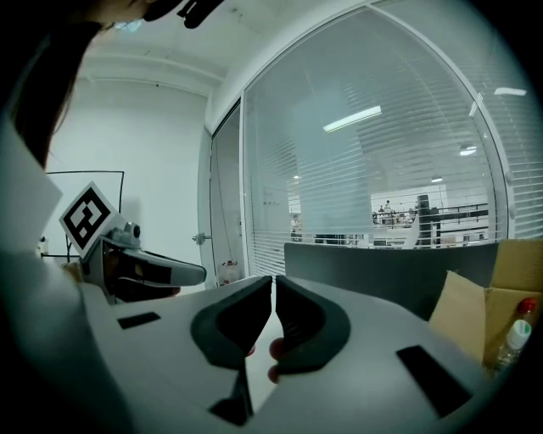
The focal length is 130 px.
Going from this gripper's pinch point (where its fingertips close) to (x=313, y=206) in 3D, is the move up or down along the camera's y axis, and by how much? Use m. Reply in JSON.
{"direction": "up", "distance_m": 0.083}

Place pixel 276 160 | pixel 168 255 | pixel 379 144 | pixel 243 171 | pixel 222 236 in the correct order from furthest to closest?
pixel 222 236 > pixel 168 255 > pixel 243 171 > pixel 276 160 > pixel 379 144

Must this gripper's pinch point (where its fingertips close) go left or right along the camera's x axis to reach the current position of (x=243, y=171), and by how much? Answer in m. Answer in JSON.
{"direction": "left", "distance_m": 0.217}

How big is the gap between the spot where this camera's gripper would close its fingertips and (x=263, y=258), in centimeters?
73.3

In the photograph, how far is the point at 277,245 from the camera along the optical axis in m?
0.717

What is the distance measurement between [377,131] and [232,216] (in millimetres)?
2060

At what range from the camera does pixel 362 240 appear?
1.365ft

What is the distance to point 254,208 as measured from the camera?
0.861 m

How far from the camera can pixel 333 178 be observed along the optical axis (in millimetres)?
491

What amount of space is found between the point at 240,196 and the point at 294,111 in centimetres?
65.2

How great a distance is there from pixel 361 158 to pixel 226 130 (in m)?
2.591

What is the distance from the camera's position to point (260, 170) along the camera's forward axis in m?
0.800

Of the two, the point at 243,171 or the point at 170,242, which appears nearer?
the point at 243,171

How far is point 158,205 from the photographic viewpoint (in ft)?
4.299

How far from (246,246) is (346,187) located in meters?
0.713

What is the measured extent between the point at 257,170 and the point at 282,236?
0.463 meters

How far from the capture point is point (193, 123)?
160.1cm

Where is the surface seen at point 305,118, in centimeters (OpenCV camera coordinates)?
(16.0, -48.1, 55.1)

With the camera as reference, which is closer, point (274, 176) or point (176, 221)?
point (274, 176)

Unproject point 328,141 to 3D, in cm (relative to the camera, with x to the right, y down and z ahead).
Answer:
(23.9, -30.8, 48.6)

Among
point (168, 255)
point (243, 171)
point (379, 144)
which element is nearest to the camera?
point (379, 144)

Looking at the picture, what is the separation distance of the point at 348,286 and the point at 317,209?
0.332 metres

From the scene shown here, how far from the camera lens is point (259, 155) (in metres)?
0.812

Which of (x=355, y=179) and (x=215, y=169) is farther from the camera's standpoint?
(x=215, y=169)

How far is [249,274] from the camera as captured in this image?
34.09 inches

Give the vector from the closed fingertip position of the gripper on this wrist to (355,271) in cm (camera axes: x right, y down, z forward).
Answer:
(28.1, 14.3, 25.3)

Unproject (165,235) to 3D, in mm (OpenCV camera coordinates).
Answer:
(-1384, 288, 1350)
